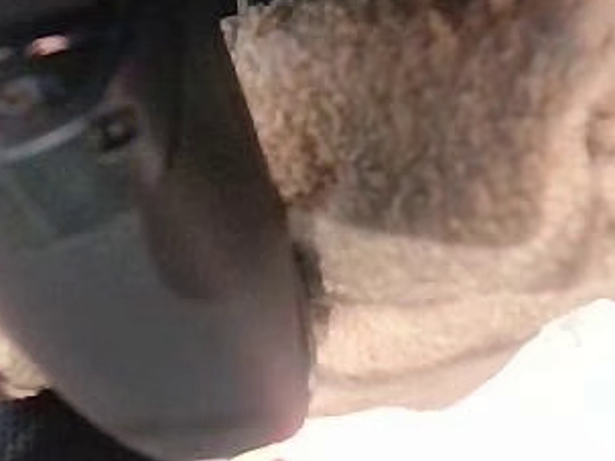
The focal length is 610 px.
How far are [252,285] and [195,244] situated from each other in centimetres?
1.2

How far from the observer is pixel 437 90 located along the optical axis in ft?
0.240

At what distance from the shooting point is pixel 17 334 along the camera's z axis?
74 mm

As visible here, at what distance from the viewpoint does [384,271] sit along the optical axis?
0.085 metres

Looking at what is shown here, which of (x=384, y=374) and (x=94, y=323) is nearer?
(x=94, y=323)

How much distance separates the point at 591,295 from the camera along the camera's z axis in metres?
0.089

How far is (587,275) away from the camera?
86 mm

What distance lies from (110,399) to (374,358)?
0.124ft

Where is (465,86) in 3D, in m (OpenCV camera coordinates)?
(0.019, -0.017, 0.072)

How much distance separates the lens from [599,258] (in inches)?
3.34

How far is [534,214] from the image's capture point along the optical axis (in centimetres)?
7.5

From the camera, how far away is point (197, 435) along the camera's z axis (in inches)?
3.71

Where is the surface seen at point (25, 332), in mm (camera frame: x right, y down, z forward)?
(-32, 11, 73)

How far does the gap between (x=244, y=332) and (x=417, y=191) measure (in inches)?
1.14

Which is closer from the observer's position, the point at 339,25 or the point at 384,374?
the point at 339,25

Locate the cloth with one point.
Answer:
(469, 175)
